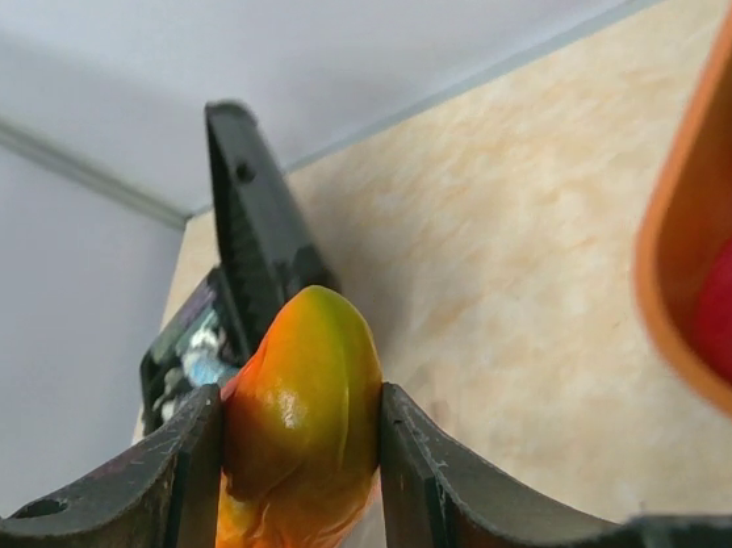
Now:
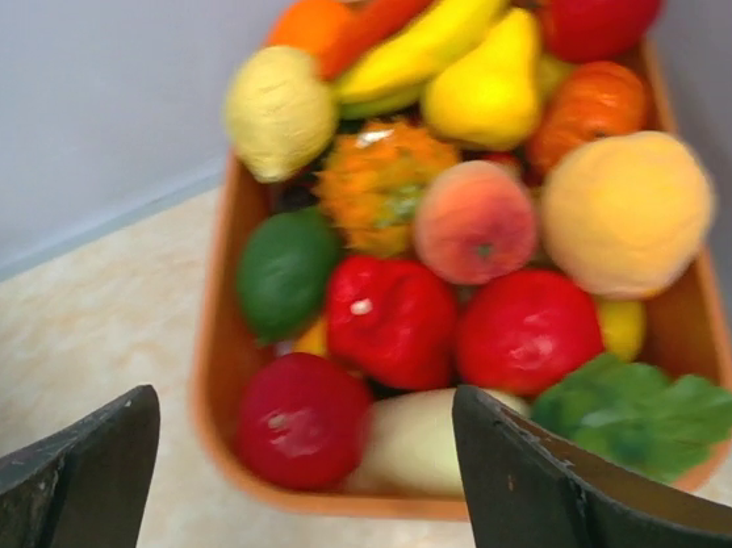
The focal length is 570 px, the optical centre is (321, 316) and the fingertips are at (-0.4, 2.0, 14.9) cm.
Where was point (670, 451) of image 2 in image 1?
out of view
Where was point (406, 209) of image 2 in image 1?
out of view
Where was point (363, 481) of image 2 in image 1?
out of view
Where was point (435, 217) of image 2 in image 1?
out of view
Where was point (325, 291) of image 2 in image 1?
out of view
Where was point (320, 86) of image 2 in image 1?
out of view
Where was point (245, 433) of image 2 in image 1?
[707, 306]
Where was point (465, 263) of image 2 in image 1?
out of view
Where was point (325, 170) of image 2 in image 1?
out of view
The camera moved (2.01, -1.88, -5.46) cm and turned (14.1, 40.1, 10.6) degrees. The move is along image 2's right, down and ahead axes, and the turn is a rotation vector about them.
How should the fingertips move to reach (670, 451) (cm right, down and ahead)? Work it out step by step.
Match in image 1: out of view, so can't triangulate
Depth by eye ≈ 24.8 cm
Right of the camera ≈ 15.4 cm
Down from the camera ≈ 5.9 cm
From the fingertips = (right, down, depth) - fingertips = (15.4, 5.9, 24.8) - (-0.4, 2.0, 14.9) = (15.8, 3.9, 9.9) cm
Between the fingers? no
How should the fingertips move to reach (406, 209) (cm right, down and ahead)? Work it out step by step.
Match in image 1: out of view, so can't triangulate
Depth by eye ≈ 33.7 cm
Right of the camera = (x - centre x) × depth / focal length = (406 - 321) × 33.7 / 570 = 5.0 cm
Down from the camera = (y - centre y) × depth / focal length = (209 - 316) × 33.7 / 570 = -6.3 cm
From the fingertips = (right, down, depth) - fingertips = (5.0, -6.3, 33.7) - (-0.4, 2.0, 14.9) = (5.4, -8.3, 18.8) cm
Between the fingers? no
